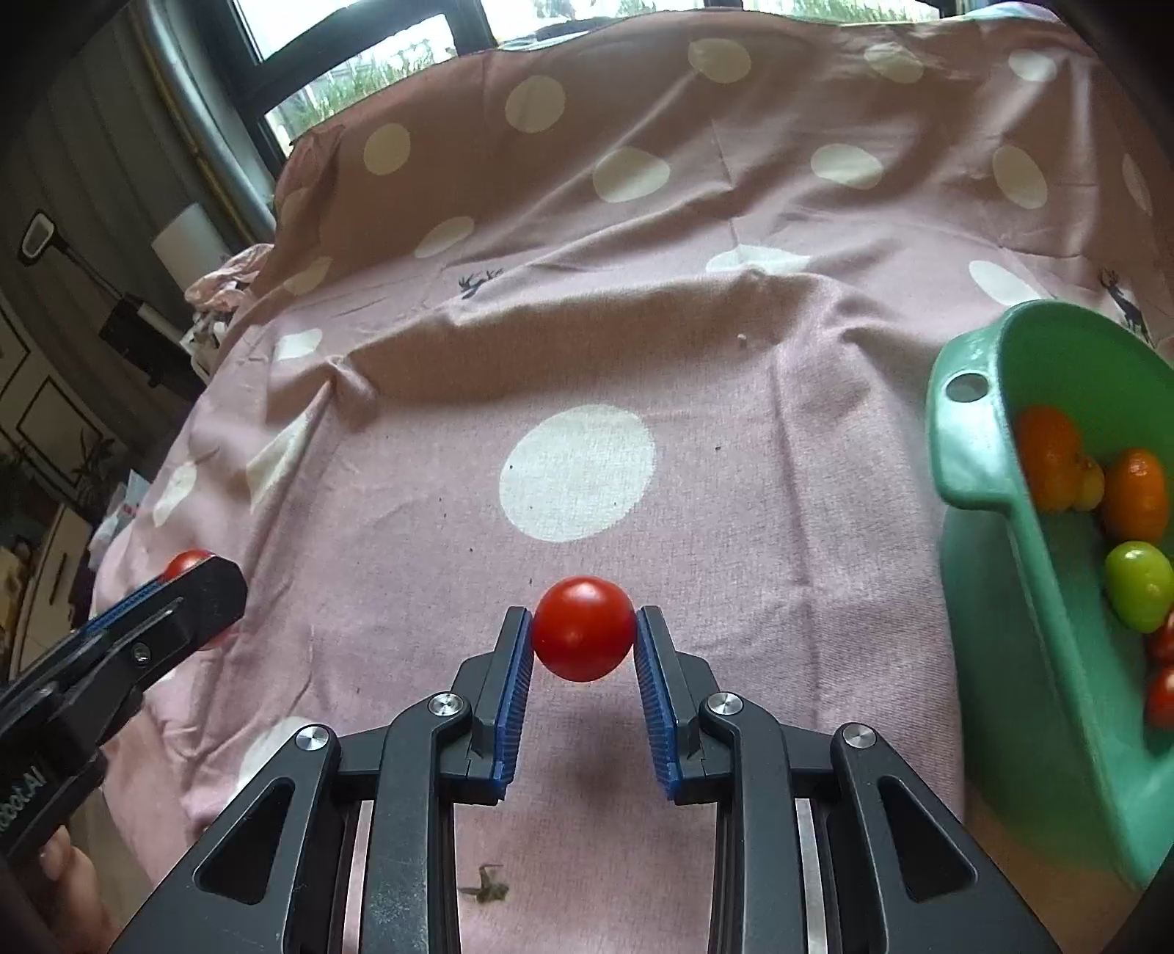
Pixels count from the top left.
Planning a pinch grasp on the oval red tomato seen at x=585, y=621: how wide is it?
About 26 millimetres

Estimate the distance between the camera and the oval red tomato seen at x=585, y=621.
About 107 millimetres

